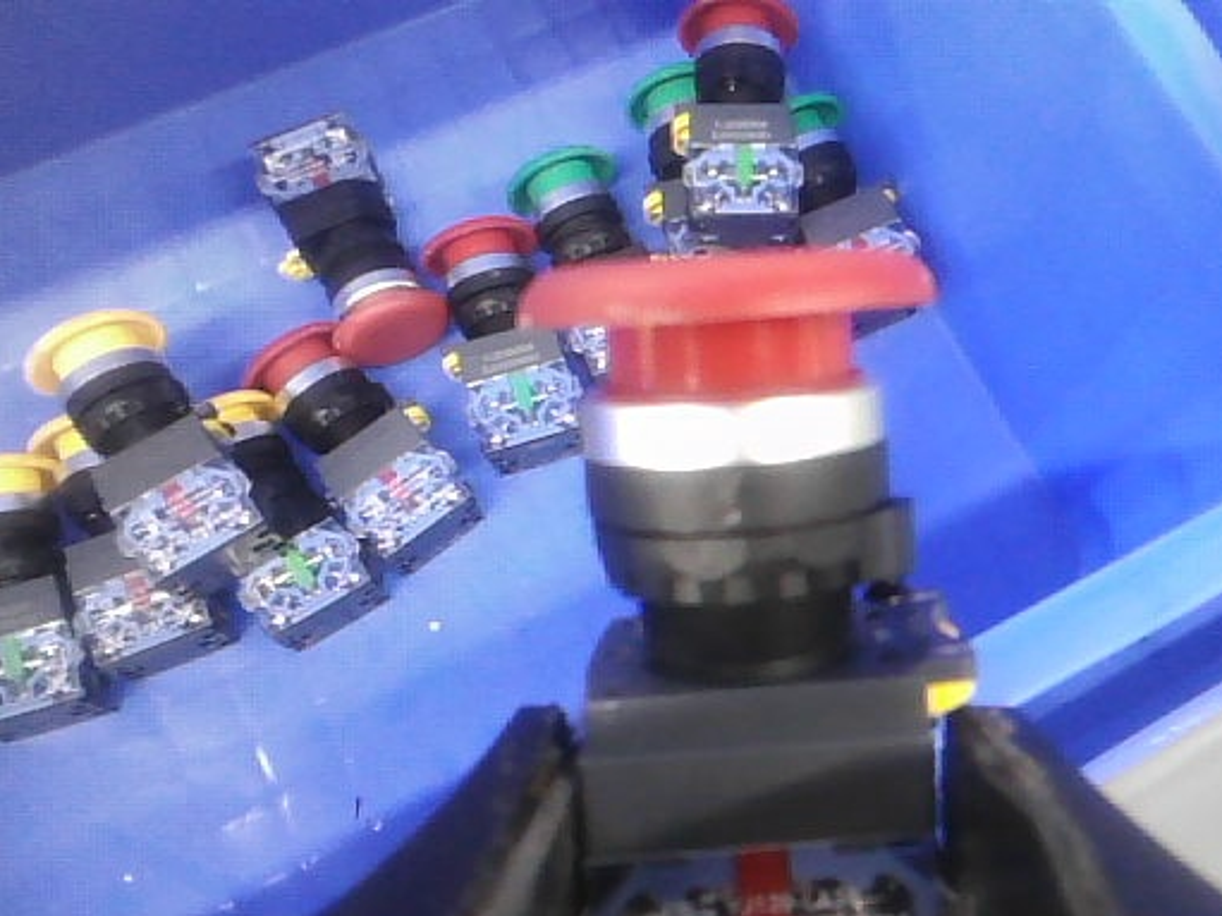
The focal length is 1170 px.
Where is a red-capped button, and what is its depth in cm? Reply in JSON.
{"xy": [747, 324], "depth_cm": 9.7}
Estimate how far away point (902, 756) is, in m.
0.103
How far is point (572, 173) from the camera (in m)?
0.386
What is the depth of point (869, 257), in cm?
9.8
